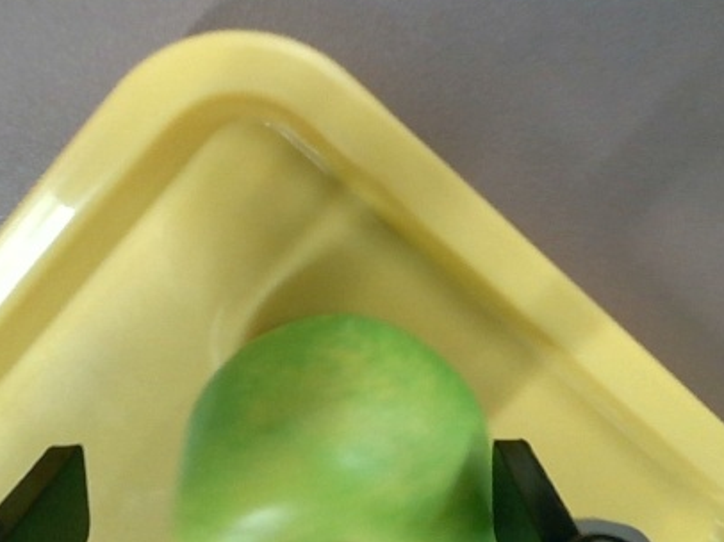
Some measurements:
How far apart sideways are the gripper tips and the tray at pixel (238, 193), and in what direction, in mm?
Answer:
15 mm left
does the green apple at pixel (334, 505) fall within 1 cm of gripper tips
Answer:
No
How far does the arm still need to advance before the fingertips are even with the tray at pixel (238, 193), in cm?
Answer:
Approximately 3.0 cm
